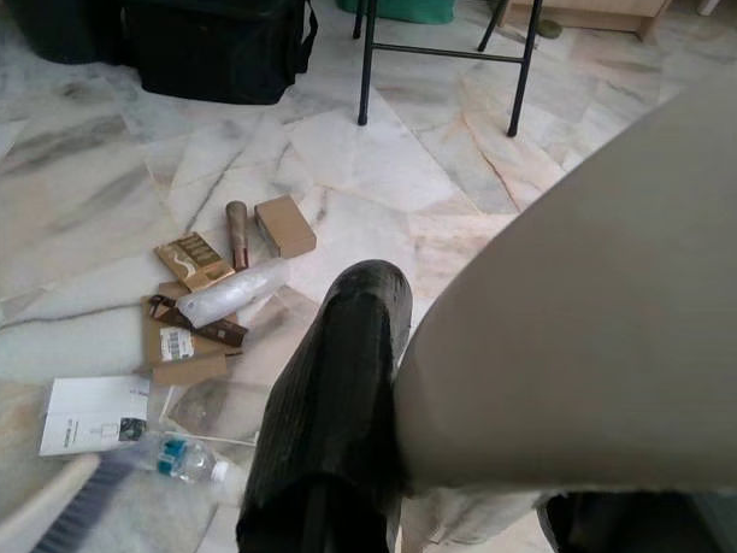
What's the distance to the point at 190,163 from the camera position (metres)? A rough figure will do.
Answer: 1.05 metres
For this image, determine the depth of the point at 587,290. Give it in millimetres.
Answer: 55 millimetres
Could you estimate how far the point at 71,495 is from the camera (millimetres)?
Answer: 658 millimetres
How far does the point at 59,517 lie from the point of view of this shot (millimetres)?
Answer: 651 millimetres
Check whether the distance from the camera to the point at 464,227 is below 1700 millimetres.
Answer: Yes
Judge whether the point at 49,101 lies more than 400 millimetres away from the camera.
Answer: Yes
